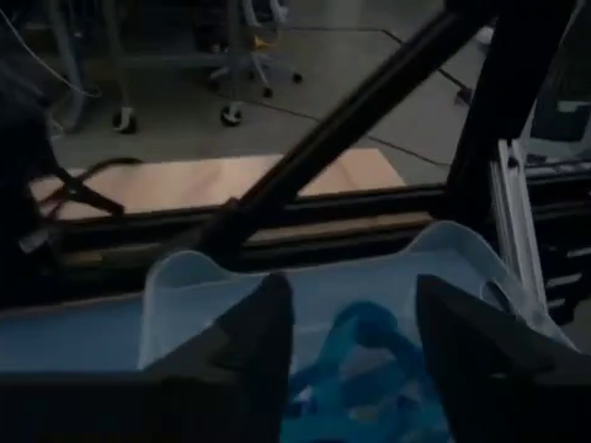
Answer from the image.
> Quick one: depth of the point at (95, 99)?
251.3 cm
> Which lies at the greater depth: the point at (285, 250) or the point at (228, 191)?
the point at (228, 191)
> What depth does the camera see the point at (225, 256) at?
28.4 cm
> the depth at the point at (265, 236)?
32.3 cm
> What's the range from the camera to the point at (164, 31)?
265.1 cm
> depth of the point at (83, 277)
29.2 cm
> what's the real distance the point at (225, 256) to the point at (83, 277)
10.4 cm
